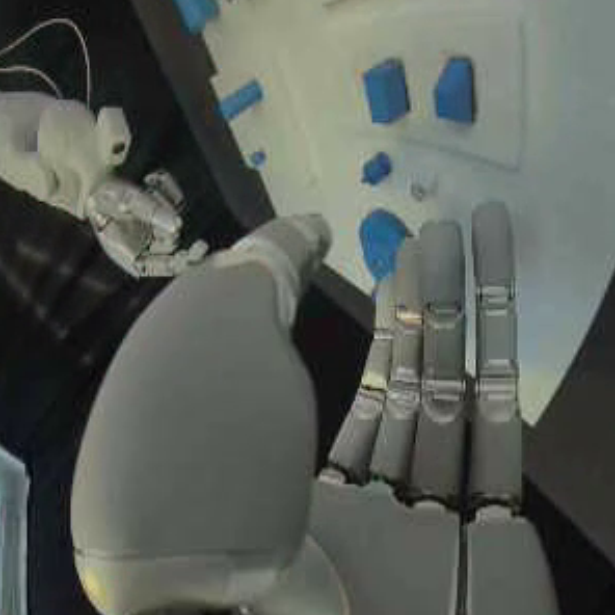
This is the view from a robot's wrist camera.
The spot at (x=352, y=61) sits 5.4 inches from the camera.
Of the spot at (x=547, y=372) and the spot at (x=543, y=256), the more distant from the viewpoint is the spot at (x=547, y=372).
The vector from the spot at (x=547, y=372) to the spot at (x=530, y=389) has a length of 0.9 inches.
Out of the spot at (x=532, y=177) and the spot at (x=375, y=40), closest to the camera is the spot at (x=532, y=177).
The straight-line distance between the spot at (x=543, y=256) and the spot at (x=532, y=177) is 1.3 inches.
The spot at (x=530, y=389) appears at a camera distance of 6.2 inches.
